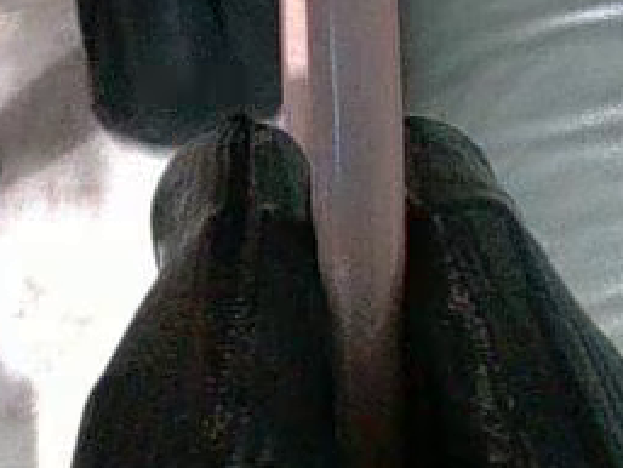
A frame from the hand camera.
Prompt: Is point column 461, row 418 less than 3.3 cm from the camera? (yes/no)
Response: no

Prompt: Which one is less deep in the scene, point column 517, row 265 or point column 25, row 64?
Response: point column 517, row 265

Prompt: Range to point column 359, row 217?
Response: 7.0 cm

